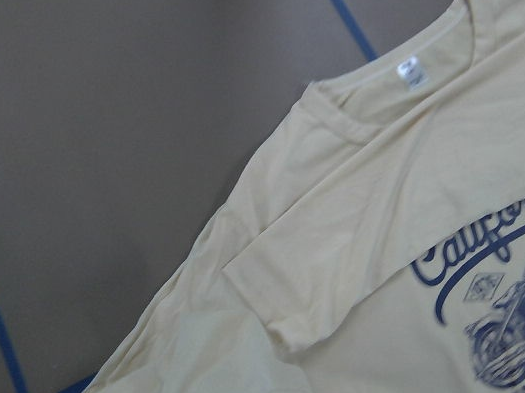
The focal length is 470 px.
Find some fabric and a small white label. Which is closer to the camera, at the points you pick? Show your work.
Fabric: pixel (410, 294), depth ≈ 38.5 cm
Small white label: pixel (410, 70), depth ≈ 42.5 cm
Depths: 38.5 < 42.5
Answer: fabric
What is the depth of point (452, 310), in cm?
38.2
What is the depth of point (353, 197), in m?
0.41
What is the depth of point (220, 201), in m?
0.41
